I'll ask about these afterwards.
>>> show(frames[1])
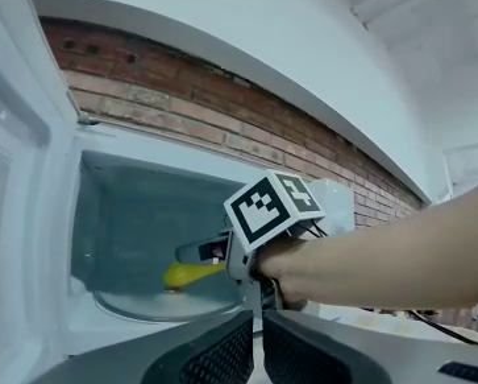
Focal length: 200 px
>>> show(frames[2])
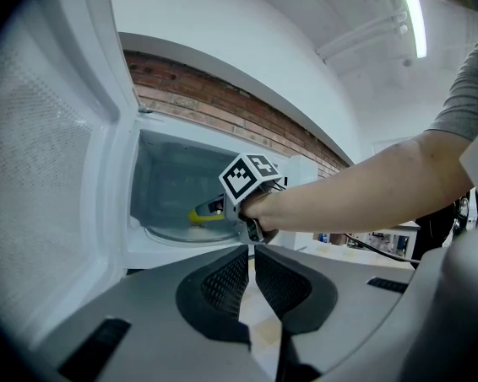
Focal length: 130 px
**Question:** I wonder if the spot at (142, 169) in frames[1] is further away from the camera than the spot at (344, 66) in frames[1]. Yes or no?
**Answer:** No

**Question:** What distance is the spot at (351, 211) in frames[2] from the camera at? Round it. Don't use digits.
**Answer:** Thirteen centimetres

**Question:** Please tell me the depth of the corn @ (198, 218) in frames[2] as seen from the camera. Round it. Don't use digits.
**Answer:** Thirty-one centimetres

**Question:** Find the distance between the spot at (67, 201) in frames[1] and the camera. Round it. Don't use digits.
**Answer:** Sixteen centimetres

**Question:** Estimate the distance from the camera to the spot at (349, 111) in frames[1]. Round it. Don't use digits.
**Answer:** Seventy-nine centimetres

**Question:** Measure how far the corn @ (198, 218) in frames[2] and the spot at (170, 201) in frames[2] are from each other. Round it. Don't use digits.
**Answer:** Eighteen centimetres

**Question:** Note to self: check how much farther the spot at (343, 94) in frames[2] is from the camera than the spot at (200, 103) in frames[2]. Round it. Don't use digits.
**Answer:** Eighty-one centimetres

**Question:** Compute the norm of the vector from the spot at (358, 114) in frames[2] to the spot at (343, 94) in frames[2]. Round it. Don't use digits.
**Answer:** One hundred ten centimetres

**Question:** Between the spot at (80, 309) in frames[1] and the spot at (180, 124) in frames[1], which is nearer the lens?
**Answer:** The spot at (80, 309) in frames[1]

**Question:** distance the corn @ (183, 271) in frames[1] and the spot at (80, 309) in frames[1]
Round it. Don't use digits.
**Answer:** Fifteen centimetres

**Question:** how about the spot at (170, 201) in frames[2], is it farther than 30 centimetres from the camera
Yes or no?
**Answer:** Yes

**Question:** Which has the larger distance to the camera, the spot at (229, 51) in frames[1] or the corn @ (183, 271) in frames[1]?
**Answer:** The spot at (229, 51) in frames[1]

